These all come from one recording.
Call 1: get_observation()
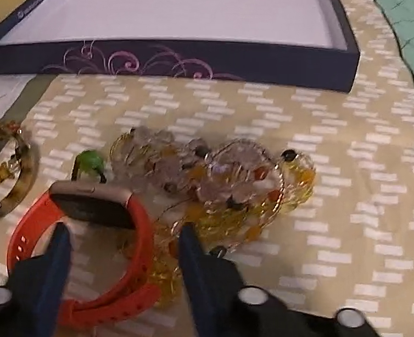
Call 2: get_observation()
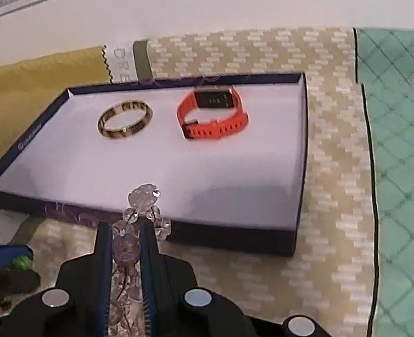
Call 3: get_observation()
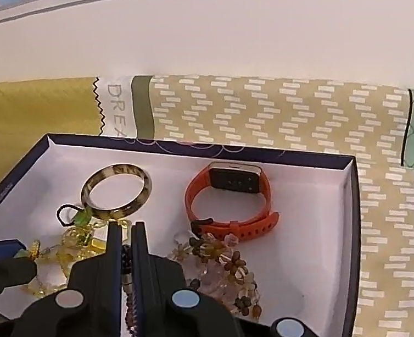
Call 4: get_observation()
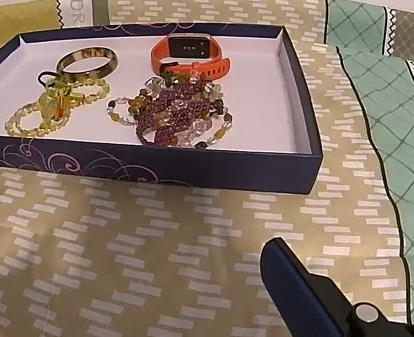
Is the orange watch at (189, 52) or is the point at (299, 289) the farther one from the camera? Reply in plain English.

The more distant is the orange watch at (189, 52).

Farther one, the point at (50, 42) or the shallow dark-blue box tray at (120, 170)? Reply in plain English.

The farther one is the point at (50, 42).

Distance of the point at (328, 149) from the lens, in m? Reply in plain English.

I'd estimate 0.232 metres.

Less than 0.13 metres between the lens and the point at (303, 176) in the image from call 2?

No

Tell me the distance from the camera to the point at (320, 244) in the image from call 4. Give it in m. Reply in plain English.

About 0.176 metres.

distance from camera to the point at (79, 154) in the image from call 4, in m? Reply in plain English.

About 0.196 metres from the camera.

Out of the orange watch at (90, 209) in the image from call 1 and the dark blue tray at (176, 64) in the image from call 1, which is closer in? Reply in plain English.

It's the orange watch.

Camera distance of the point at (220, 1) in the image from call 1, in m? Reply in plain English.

Somewhere near 0.295 metres.

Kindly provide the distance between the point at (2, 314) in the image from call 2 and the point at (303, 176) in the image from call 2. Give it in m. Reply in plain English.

0.243 metres

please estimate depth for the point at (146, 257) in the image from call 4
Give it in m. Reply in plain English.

0.171 metres.

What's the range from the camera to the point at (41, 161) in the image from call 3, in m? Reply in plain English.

Around 0.317 metres.

